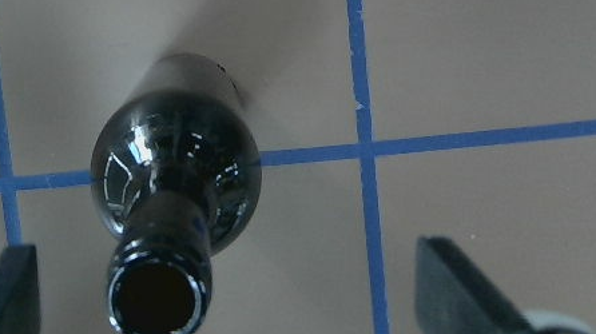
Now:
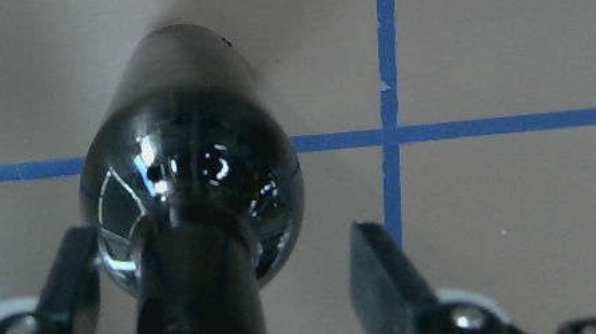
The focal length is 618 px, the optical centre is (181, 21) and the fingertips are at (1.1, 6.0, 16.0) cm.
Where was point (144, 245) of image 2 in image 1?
[131, 203]
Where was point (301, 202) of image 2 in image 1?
[258, 184]
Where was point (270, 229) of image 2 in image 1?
[230, 198]
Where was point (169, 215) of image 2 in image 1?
[150, 176]
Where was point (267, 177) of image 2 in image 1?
[232, 161]
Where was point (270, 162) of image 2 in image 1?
[235, 151]
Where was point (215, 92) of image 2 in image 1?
[196, 95]
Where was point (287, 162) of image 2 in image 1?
[249, 152]
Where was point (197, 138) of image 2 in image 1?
[178, 127]
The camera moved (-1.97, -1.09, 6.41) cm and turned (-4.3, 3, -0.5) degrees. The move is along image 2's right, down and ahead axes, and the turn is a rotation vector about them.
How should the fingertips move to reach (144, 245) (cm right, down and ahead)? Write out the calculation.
In image 1: (131, 203)
Lens distortion: small
With the camera's turn undone = (131, 203) rotated by (4.3, -3, 0.5) degrees = (98, 154)
Parallax in y = 154 - 245 = -91 px
Pixels from centre = 154 - 21 = 133 px
Depth = (focal length · move down - pixels from centre · move ahead) / parallax = (618 · (-1.09) - 133 · 6.41) / (-91) = (-673.62 - 852.53) / (-91) = -1526.15 / (-91) = 16.8 cm
Right of the camera = (x - centre x) · depth / focal length = (144 - 181) · 16.8 / 618 = -1.0 cm
Down from the camera = (y - centre y) · depth / focal length = (245 - 21) · 16.8 / 618 = 6.1 cm
Offset = (right, down, depth) - fingertips = (-1.0, 6.1, 16.8) - (1.1, 6.0, 16.0) = (-2.1, 0.1, 0.8) cm
Between the fingers? maybe
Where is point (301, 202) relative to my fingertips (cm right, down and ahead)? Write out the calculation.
In image 1: (258, 184)
Lens distortion: small
With the camera's turn undone = (258, 184) rotated by (4.3, -3, 0.5) degrees = (223, 135)
Parallax in x = 223 - 301 = -78 px
Pixels from centre = 223 - 181 = 42 px
Depth = (focal length · move right - pixels from centre · move ahead) / parallax = (618 · (-1.97) - 42 · 6.41) / (-78) = (-1217.46 - 269.22) / (-78) = -1486.68 / (-78) = 19.1 cm
Right of the camera = (x - centre x) · depth / focal length = (301 - 181) · 19.1 / 618 = 3.7 cm
Down from the camera = (y - centre y) · depth / focal length = (202 - 21) · 19.1 / 618 = 5.6 cm
Offset = (right, down, depth) - fingertips = (3.7, 5.6, 19.1) - (1.1, 6.0, 16.0) = (2.6, -0.4, 3.1) cm
Between the fingers? no
